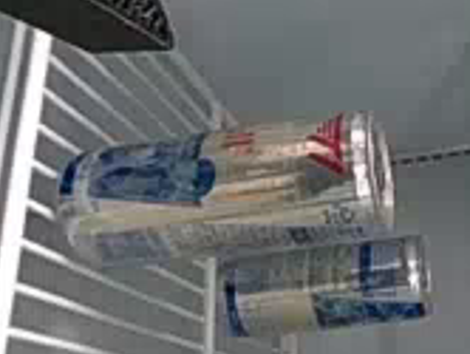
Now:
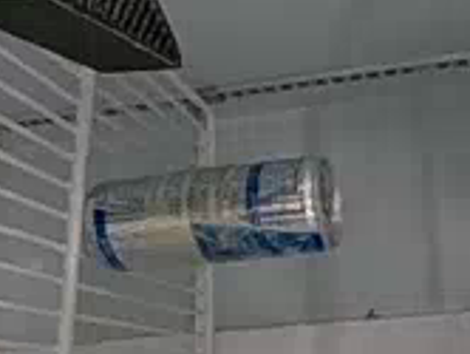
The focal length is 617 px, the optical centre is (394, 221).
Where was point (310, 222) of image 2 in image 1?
[414, 292]
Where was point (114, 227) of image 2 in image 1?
[243, 299]
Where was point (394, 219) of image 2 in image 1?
[458, 284]
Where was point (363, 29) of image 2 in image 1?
[435, 120]
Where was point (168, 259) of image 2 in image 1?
[287, 325]
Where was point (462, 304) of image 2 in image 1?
out of view
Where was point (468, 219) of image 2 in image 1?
out of view
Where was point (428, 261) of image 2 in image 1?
out of view
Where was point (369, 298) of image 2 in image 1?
out of view
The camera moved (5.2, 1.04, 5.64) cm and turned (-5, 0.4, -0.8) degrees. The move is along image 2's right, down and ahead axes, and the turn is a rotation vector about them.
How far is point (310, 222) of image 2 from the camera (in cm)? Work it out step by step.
Match in image 1: (414, 292)
Lens distortion: small
Without the rotation = (414, 292) rotated by (5, -0.4, 0.8) degrees = (409, 238)
Disparity in x = 409 - 310 = 99 px
Pixels from centre = 409 - 394 = 15 px
Depth = (focal length × move right - pixels from centre × move ahead) / disparity = (617 × 5.2 - 15 × 5.64) / 99 = (3208.4 - 84.6) / 99 = 3123.8 / 99 = 31.6 cm
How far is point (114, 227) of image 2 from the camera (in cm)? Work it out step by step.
Match in image 1: (243, 299)
Lens distortion: small
Without the rotation = (243, 299) rotated by (5, -0.4, 0.8) degrees = (239, 243)
Disparity in x = 239 - 114 = 125 px
Pixels from centre = 239 - 394 = -155 px
Depth = (focal length × move right - pixels from centre × move ahead) / disparity = (617 × 5.2 - (-155) × 5.64) / 125 = (3208.4 - (-874.2)) / 125 = 4082.6 / 125 = 32.7 cm
